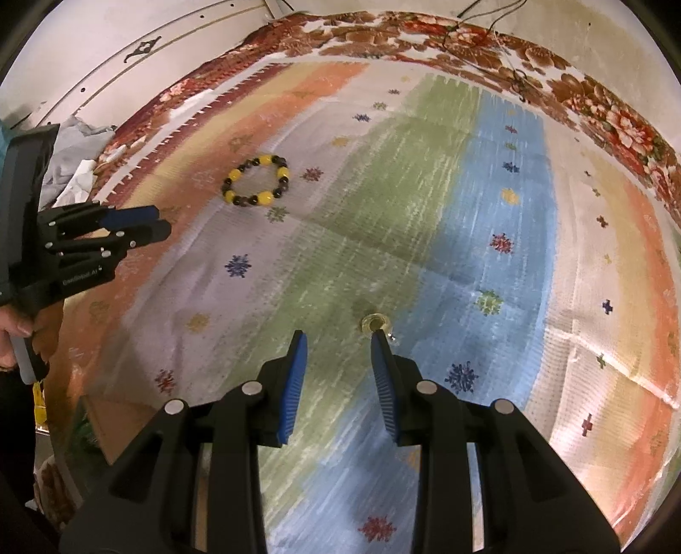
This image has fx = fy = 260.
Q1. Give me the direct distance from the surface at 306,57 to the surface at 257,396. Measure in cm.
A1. 67.9

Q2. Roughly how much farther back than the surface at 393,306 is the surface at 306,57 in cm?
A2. 27.7

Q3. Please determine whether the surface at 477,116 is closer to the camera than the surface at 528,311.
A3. no

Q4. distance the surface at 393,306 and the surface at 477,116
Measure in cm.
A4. 32.2

